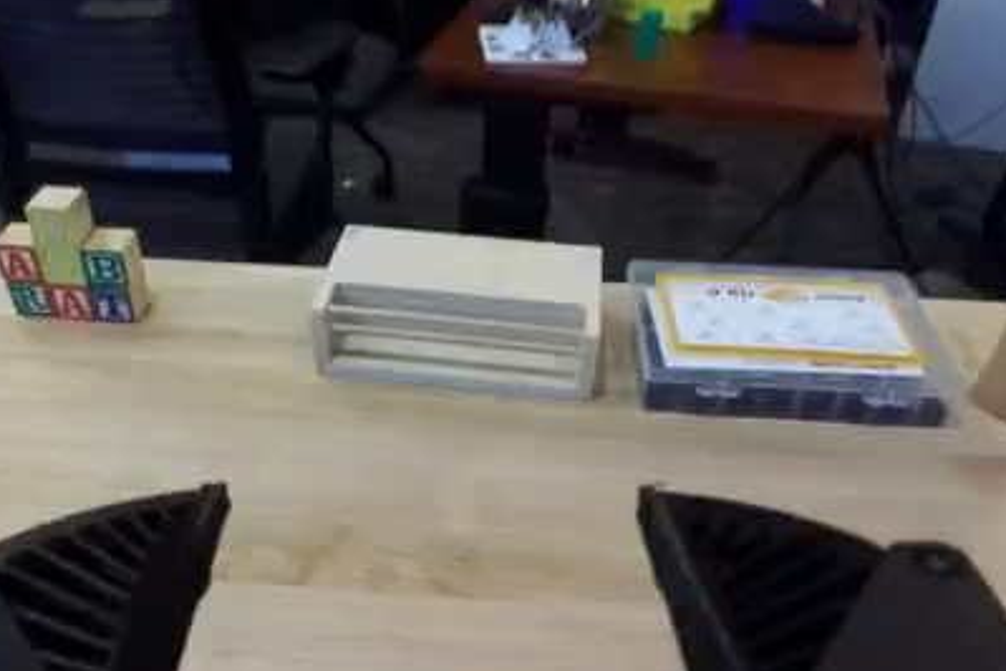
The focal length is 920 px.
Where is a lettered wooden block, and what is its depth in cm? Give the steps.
Pixel: (56, 208)
Opposite edges: (59, 187), (59, 283)
Apparent size = 283 - 187 = 96 px
True size ≈ 6.5 cm
Distance = focal length × true size / apparent size = 920 × 6.5 / 96 = 62.3 cm
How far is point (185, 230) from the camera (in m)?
1.57
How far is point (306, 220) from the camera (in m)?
1.66
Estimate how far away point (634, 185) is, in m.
2.86
